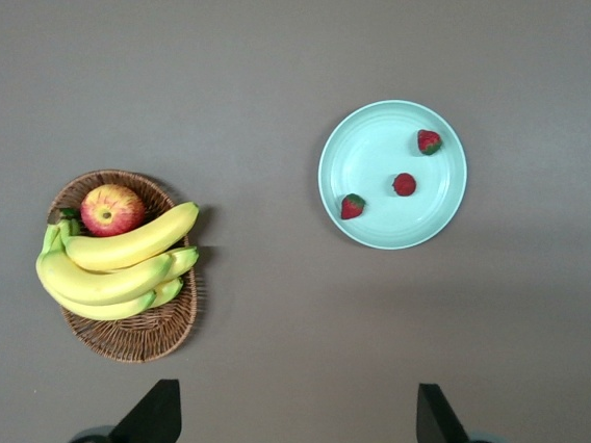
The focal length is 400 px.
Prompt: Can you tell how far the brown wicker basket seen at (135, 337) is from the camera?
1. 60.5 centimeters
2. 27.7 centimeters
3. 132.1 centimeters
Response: 1. 60.5 centimeters

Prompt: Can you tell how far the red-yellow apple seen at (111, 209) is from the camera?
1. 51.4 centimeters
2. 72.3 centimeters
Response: 1. 51.4 centimeters

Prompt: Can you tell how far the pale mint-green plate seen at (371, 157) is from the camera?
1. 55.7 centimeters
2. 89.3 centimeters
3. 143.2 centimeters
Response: 1. 55.7 centimeters

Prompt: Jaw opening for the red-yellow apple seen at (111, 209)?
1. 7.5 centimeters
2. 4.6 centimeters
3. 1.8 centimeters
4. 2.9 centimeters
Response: 1. 7.5 centimeters

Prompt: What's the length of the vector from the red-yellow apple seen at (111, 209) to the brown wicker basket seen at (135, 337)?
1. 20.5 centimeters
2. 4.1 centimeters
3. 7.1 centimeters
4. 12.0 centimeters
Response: 1. 20.5 centimeters

